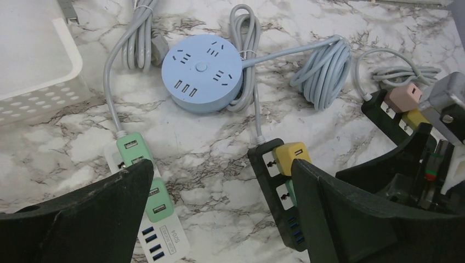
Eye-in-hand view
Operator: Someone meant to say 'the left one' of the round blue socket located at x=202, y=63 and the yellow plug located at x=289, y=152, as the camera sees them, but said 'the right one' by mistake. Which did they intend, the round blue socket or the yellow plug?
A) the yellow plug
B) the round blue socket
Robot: B)
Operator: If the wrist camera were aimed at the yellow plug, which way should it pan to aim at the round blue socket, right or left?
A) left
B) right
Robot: A)
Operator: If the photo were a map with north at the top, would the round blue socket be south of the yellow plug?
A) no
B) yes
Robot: A)
